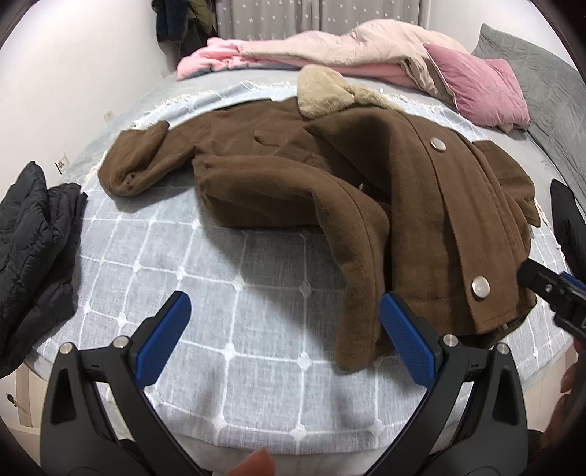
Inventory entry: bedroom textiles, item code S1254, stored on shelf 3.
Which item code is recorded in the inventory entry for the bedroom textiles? The recorded item code is S1254.
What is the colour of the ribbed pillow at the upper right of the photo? The ribbed pillow is pink.
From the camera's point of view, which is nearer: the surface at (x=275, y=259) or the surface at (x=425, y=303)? the surface at (x=425, y=303)
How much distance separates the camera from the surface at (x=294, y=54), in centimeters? 65.3 centimetres
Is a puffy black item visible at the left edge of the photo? Yes, it is visible.
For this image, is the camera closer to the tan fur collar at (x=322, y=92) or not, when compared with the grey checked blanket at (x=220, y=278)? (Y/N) N
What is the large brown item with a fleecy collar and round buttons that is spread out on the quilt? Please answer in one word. Coat
